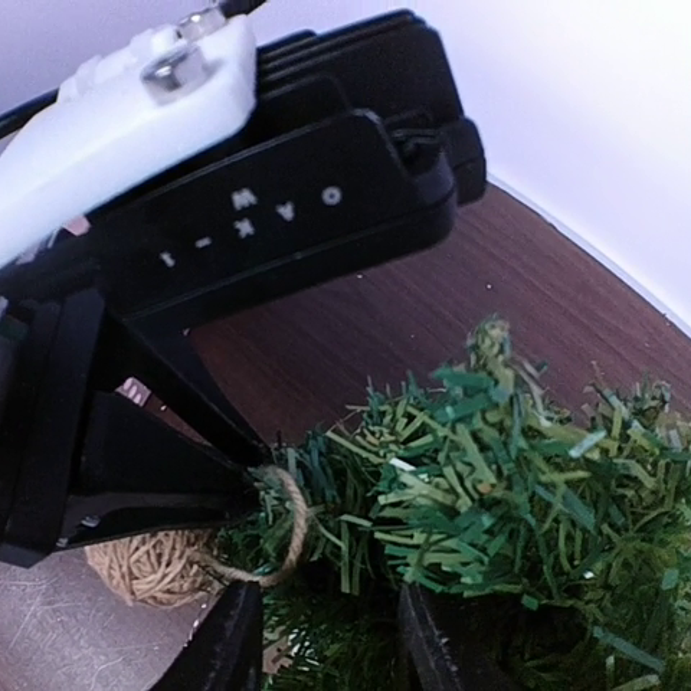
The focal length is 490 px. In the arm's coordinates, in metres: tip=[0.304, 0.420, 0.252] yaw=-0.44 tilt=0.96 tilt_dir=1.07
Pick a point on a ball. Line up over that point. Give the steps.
Ball: at (151, 565)
Spot straight below the gripper: (323, 604)
Error right in the picture ≈ -0.051 m
Error up in the picture ≈ 0.010 m
Picture right, in the arm's axes = (cos(yaw), sin(yaw)) = (cos(-0.44), sin(-0.44)) = (0.905, -0.426)
Picture up, in the arm's axes = (-sin(yaw), cos(yaw)) = (0.426, 0.905)
Move = error right · picture right + error up · picture up = -0.051 · (0.905, -0.426) + 0.010 · (0.426, 0.905) = (-0.042, 0.031) m
Target = tip + move = (0.304, 0.420) + (-0.042, 0.031) = (0.262, 0.451) m
Length of the move = √((-0.042)² + 0.031²) = 0.052 m
Already lined up (within 0.02 m)? 0.052 ≥ 0.02, so no
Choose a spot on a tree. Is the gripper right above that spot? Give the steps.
Tree: at (504, 490)
Spot straight below the gripper: (323, 604)
Error right in the picture ≈ 0.023 m
Error up in the picture ≈ 0.015 m
Picture right, in the arm's axes = (cos(yaw), sin(yaw)) = (cos(-0.44), sin(-0.44)) = (0.905, -0.426)
Picture up, in the arm's axes = (-sin(yaw), cos(yaw)) = (0.426, 0.905)
Move = error right · picture right + error up · picture up = 0.023 · (0.905, -0.426) + 0.015 · (0.426, 0.905) = (0.027, 0.004) m
Target = tip + move = (0.304, 0.420) + (0.027, 0.004) = (0.331, 0.424) m
Length of the move = √(0.027² + 0.004²) = 0.027 m
Lined up (within 0.02 m)? 0.027 ≥ 0.02, so no
